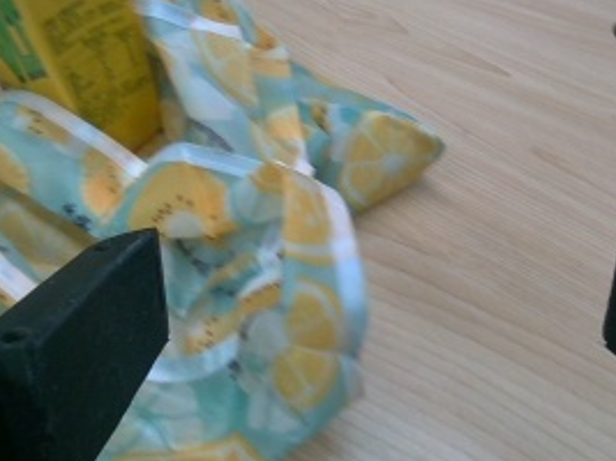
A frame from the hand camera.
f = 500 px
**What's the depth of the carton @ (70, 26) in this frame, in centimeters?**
I'd say 18.8 cm.

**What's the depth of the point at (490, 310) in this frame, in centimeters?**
I'd say 19.9 cm.

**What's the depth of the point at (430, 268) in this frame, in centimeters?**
I'd say 21.1 cm.

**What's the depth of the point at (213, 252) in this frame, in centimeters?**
I'd say 17.4 cm.

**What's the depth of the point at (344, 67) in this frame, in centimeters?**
I'd say 29.2 cm.

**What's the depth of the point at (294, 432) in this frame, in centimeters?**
I'd say 14.7 cm.

